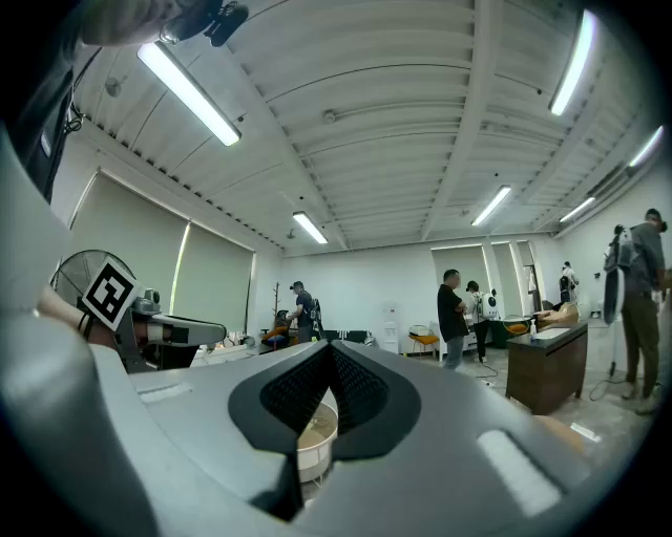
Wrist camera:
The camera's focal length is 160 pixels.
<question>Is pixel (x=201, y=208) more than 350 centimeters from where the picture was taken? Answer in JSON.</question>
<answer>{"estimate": false}</answer>
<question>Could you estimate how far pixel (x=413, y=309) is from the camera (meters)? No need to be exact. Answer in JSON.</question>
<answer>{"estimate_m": 3.18}</answer>
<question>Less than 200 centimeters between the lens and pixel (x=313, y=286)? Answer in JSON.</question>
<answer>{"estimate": false}</answer>
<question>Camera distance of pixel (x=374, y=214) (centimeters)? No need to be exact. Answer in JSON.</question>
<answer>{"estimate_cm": 276}</answer>
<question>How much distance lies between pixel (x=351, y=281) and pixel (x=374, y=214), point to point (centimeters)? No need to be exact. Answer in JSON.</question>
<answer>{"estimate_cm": 167}</answer>
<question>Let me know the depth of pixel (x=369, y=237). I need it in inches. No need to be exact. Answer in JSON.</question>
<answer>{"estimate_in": 145}</answer>
